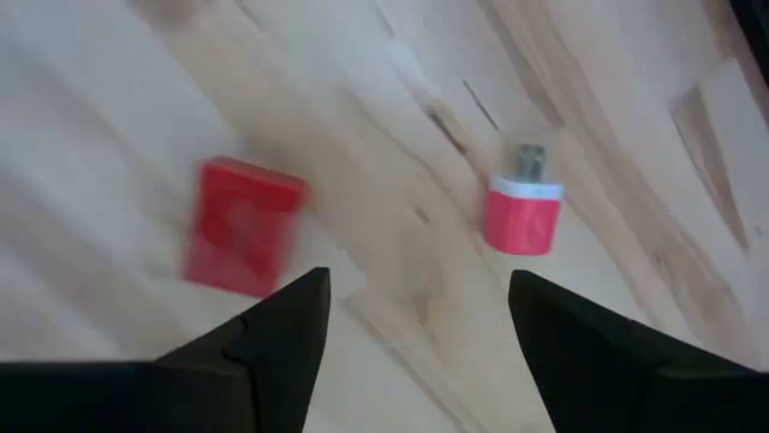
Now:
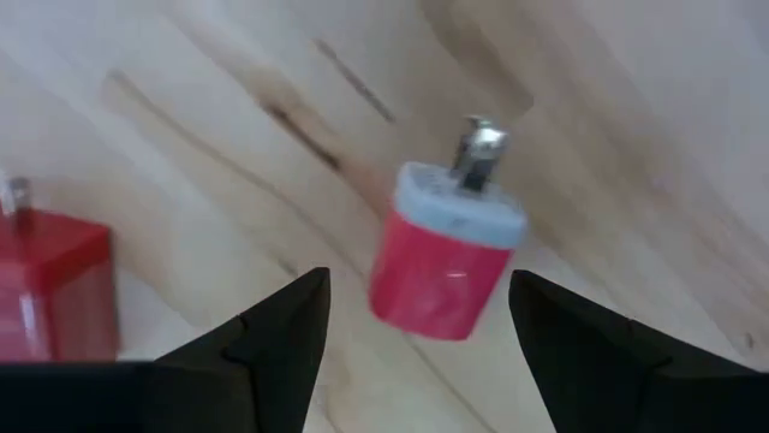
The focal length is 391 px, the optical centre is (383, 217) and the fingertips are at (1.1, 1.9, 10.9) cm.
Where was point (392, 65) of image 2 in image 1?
[499, 98]
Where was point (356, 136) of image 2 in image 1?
[476, 135]
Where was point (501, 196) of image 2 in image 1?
[548, 178]
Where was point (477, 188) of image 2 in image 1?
[536, 175]
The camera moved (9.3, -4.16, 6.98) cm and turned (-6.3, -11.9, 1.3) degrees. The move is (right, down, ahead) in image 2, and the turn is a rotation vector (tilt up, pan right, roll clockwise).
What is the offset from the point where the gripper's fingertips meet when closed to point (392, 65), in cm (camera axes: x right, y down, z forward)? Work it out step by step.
Match in image 1: (499, 98)
Lens distortion: small
Corrected for the turn = (499, 98) rotated by (6.3, 11.9, -1.3) degrees = (599, 31)
Parallax in x = 599 − 392 = 207 px
Pixels from centre = 599 − 383 = 216 px
Depth = (focal length × move right − pixels from centre × move ahead) / parallax = (391 × 9.3 − 216 × 6.98) / 207 = (3636.3 − 1507.68) / 207 = 2128.62 / 207 = 10.3 cm
Right of the camera = (x − centre x) × depth / focal length = (392 − 383) × 10.3 / 391 = 0.2 cm
Down from the camera = (y − centre y) × depth / focal length = (65 − 217) × 10.3 / 391 = -4.0 cm
Offset = (right, down, depth) − fingertips = (0.2, -4.0, 10.3) − (1.1, 1.9, 10.9) = (-0.9, -5.9, -0.6) cm
Would closing now pinch that exact spot? no
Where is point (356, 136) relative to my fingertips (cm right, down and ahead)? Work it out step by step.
Match in image 1: (476, 135)
Lens distortion: small
Corrected for the turn = (476, 135) rotated by (6.3, 11.9, -1.3) degrees = (570, 77)
Parallax in x = 570 − 356 = 214 px
Pixels from centre = 570 − 383 = 187 px
Depth = (focal length × move right − pixels from centre × move ahead) / parallax = (391 × 9.3 − 187 × 6.98) / 214 = (3636.3 − 1305.26) / 214 = 2331.04 / 214 = 10.9 cm
Right of the camera = (x − centre x) × depth / focal length = (356 − 383) × 10.9 / 391 = -0.8 cm
Down from the camera = (y − centre y) × depth / focal length = (136 − 217) × 10.9 / 391 = -2.3 cm
Offset = (right, down, depth) − fingertips = (-0.8, -2.3, 10.9) − (1.1, 1.9, 10.9) = (-1.9, -4.2, 0.0) cm
Would closing now pinch that exact spot? no
